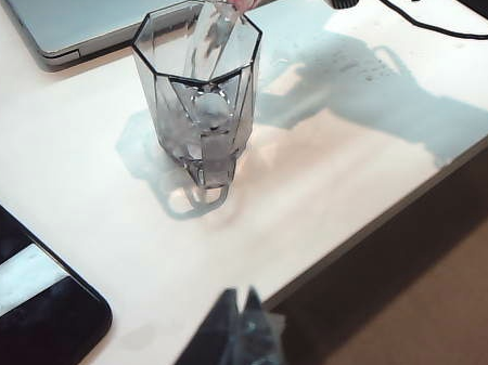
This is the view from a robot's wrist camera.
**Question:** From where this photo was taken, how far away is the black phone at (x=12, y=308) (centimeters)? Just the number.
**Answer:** 28.0

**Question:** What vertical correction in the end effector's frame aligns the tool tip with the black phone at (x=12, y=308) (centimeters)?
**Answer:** 15.4 down

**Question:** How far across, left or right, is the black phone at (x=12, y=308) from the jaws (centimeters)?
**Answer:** 14.8 left

